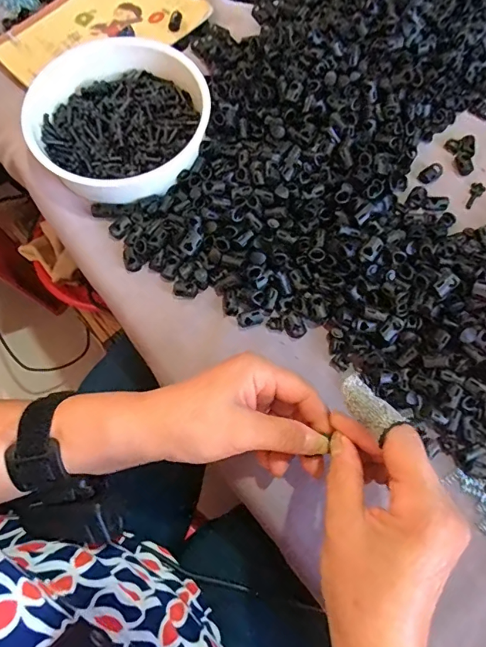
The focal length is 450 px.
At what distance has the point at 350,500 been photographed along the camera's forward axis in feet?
0.811

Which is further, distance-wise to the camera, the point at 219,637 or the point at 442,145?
the point at 442,145

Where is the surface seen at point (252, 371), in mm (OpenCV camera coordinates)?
(6, 31, 289)

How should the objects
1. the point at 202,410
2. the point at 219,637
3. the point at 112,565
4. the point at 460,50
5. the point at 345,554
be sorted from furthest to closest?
the point at 460,50 → the point at 219,637 → the point at 112,565 → the point at 202,410 → the point at 345,554

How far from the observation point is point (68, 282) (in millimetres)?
623

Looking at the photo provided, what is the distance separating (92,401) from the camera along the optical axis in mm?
291

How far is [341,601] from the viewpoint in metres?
0.230

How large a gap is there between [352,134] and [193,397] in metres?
0.275

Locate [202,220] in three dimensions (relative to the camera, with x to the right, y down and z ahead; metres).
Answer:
(-0.034, -0.088, 0.382)

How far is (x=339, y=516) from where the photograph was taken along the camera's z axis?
24.4cm

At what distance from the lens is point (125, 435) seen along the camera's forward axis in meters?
0.270

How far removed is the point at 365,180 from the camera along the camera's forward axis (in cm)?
39.1

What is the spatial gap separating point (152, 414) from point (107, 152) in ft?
0.874

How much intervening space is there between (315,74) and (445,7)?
16.3 centimetres

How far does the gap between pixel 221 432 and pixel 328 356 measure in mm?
138

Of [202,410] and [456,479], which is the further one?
[456,479]

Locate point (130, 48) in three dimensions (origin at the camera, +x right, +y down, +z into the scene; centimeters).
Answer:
(-10.8, -26.5, 43.1)

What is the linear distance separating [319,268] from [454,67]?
0.828ft

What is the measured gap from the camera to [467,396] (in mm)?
337

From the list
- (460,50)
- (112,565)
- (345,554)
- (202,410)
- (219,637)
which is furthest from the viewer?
(460,50)

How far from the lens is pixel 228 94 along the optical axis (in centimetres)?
42.9

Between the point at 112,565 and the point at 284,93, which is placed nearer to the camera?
the point at 112,565

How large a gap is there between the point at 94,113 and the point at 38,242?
27.3 cm
